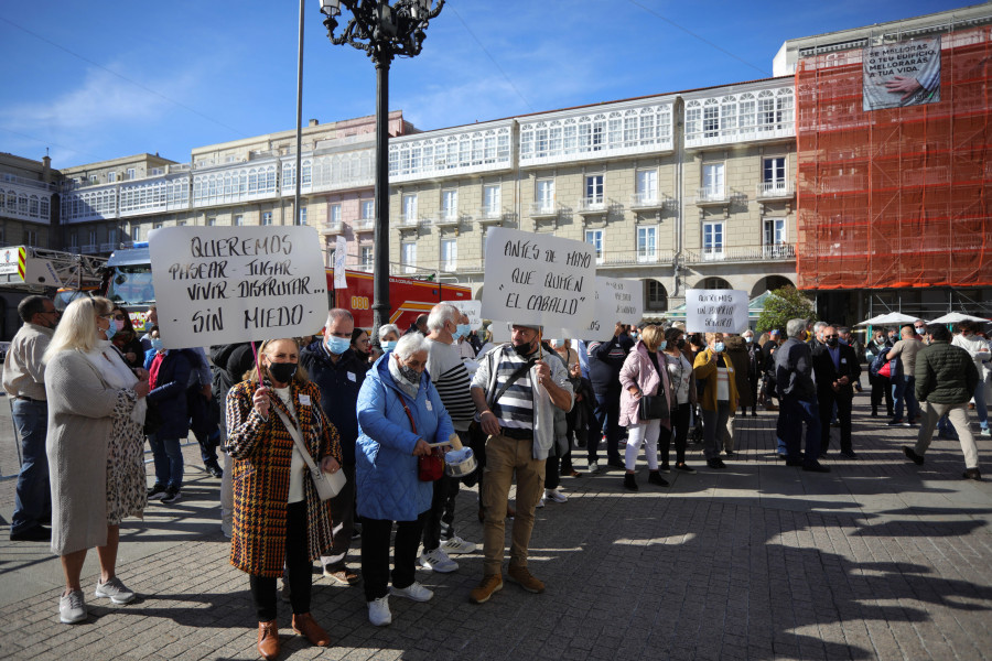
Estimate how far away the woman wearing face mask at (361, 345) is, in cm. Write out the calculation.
Endpoints: (362, 329), (362, 361)
True size ≈ 26.5 cm
Apparent size = 361 - 329 = 32 px
Focal length ≈ 610 px
Distance from the camera = focal length · true size / apparent size = 610 · 26.5 / 32 = 505.2 cm
